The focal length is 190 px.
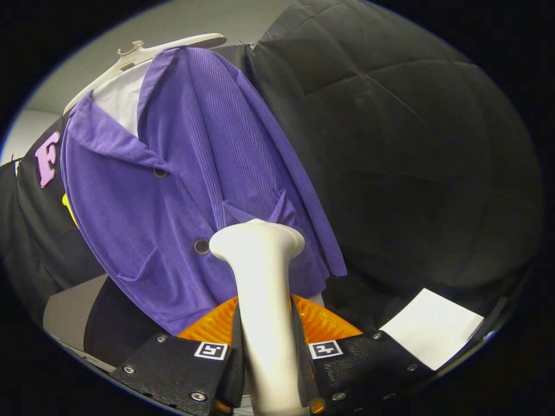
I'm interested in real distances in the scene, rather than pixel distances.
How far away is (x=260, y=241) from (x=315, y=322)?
81 millimetres

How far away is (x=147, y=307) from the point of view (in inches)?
9.47

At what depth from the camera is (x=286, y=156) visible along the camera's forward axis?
0.864 feet

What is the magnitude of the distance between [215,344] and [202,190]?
8.01 inches

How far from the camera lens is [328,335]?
73mm

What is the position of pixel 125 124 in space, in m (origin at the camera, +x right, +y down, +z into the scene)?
(-0.223, -0.149, 0.187)

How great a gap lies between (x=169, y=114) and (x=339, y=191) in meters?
0.70

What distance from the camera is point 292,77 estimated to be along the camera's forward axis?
2.192 feet

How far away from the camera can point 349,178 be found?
69.4cm

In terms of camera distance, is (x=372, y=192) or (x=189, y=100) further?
(x=372, y=192)

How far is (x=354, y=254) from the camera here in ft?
2.71

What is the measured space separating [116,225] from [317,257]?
0.33m

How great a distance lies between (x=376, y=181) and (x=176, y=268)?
0.64 metres

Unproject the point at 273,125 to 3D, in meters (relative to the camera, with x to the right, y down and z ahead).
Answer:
(-0.005, -0.137, 0.251)

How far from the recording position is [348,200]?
29.30 inches

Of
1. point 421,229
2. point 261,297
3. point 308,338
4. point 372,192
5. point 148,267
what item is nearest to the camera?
point 308,338

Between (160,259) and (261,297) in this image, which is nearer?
(261,297)

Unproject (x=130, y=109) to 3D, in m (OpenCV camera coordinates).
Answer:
(-0.222, -0.181, 0.186)

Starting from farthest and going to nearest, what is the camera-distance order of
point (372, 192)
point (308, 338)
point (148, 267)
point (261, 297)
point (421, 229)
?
point (372, 192) → point (421, 229) → point (148, 267) → point (261, 297) → point (308, 338)

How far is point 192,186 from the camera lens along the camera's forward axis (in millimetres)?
223

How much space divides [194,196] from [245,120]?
5.32 inches

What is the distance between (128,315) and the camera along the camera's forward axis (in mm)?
261
